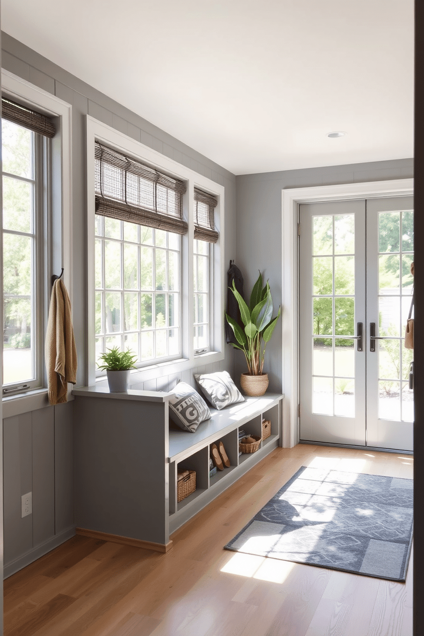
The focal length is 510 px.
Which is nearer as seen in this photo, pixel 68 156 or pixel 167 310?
pixel 68 156

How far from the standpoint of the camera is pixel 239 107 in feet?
10.9

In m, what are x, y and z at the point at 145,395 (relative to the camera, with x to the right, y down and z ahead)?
(-0.36, 0.42, 2.82)

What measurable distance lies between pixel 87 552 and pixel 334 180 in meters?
3.73

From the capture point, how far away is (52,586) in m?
2.40

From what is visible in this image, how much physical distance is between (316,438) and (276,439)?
484 mm

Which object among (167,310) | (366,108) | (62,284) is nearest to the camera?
(62,284)

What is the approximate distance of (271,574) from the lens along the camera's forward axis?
2.55 metres

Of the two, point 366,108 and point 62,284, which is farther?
point 366,108

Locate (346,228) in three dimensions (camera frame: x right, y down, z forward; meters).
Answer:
(1.27, -0.85, 4.86)

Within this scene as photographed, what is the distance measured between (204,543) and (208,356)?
192 centimetres

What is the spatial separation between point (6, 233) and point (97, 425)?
3.80ft

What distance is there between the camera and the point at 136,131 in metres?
3.49

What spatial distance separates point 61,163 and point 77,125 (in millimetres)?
296

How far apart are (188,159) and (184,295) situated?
3.65 ft

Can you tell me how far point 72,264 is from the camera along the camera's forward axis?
2.89 metres

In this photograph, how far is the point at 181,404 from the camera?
11.8 ft

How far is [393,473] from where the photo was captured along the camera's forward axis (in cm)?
410

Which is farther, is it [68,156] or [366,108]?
[366,108]

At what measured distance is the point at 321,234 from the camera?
496 cm

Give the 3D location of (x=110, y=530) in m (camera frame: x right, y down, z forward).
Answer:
(-0.57, 1.20, 2.90)

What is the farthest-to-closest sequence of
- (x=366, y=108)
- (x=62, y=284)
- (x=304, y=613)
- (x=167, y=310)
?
(x=167, y=310) > (x=366, y=108) > (x=62, y=284) > (x=304, y=613)

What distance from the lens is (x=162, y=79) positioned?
2900 mm
